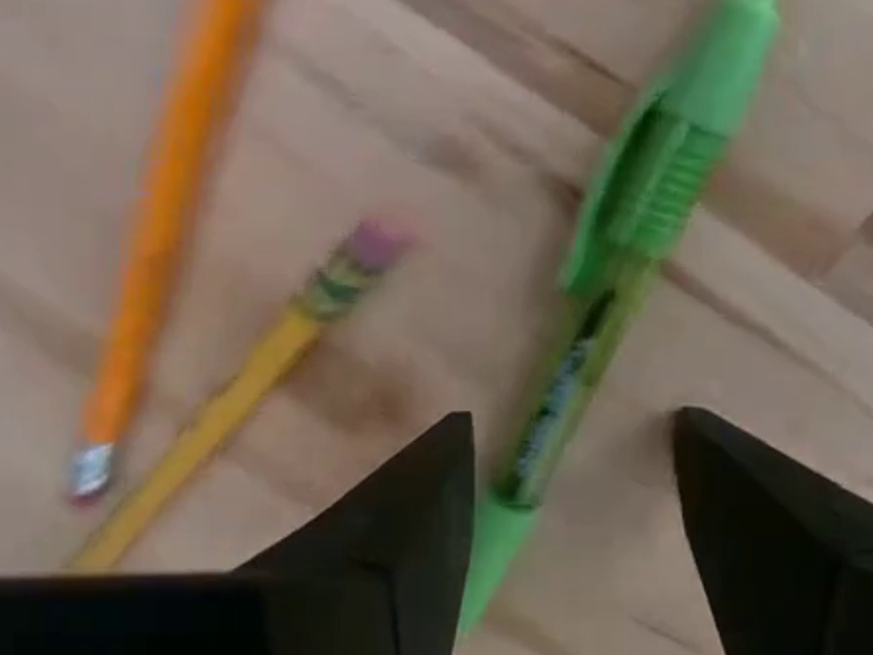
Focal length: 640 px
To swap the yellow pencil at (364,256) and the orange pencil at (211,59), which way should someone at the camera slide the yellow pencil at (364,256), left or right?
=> left
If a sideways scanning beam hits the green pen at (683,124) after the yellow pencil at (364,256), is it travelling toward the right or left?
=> right
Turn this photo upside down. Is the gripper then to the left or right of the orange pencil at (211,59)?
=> left
